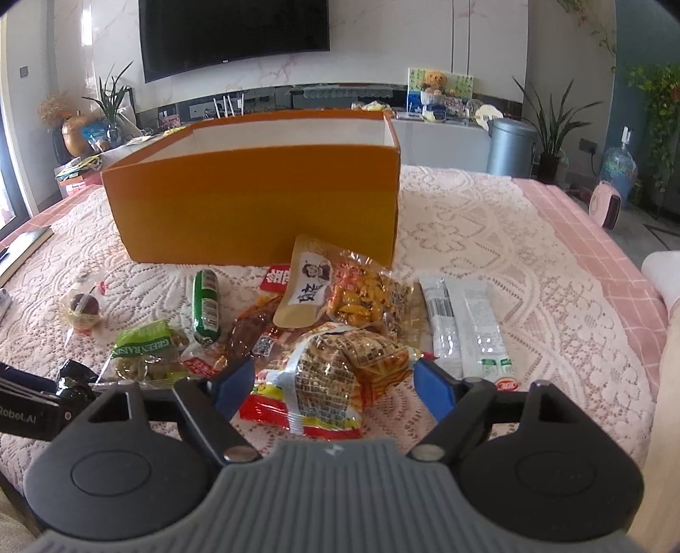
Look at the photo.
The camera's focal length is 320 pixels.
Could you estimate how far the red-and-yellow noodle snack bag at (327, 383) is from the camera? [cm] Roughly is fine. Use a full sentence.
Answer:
The red-and-yellow noodle snack bag at (327, 383) has a depth from the camera of 14 centimeters.
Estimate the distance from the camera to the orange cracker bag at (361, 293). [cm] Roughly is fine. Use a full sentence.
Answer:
The orange cracker bag at (361, 293) is at a depth of 23 centimeters.
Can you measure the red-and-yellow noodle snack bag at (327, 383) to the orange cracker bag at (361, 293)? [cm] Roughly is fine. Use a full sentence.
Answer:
The red-and-yellow noodle snack bag at (327, 383) and the orange cracker bag at (361, 293) sit about 10 centimeters from each other.
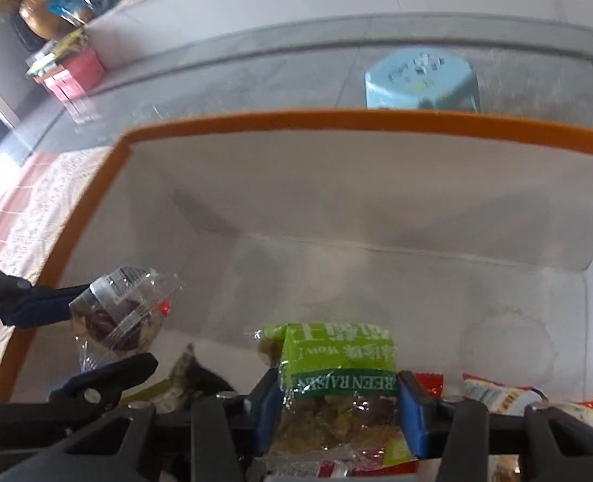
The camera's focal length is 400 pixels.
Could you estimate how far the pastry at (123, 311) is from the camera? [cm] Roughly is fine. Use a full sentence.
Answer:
The pastry at (123, 311) has a depth from the camera of 17 centimeters.
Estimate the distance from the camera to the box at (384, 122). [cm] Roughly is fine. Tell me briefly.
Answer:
The box at (384, 122) is at a depth of 16 centimeters.
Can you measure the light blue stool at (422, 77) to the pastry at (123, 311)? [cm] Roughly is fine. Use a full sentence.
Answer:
The light blue stool at (422, 77) and the pastry at (123, 311) sit about 78 centimeters from each other.
